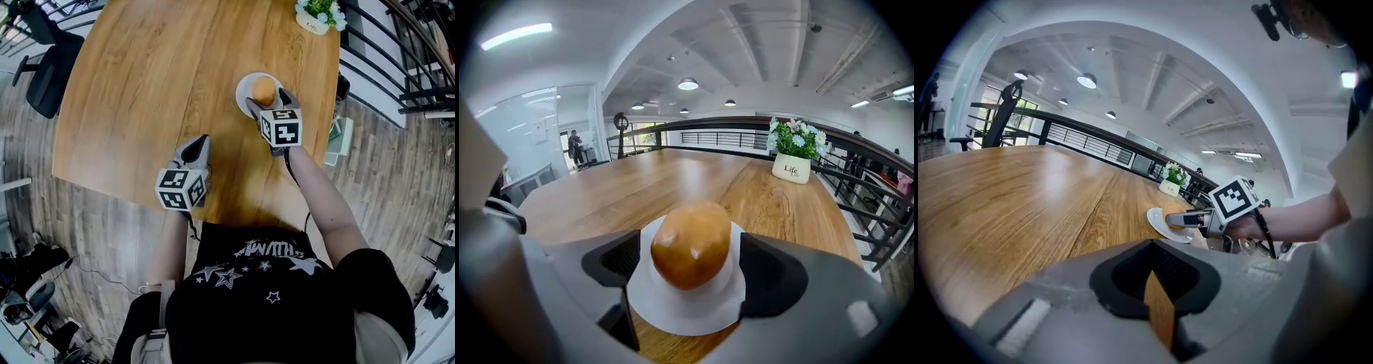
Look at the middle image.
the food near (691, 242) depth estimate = 72 mm.
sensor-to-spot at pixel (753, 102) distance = 3547 mm.
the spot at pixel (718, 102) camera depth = 4323 mm.
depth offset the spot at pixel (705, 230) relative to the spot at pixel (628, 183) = -240 mm.
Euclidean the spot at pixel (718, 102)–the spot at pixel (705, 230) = 5802 mm.
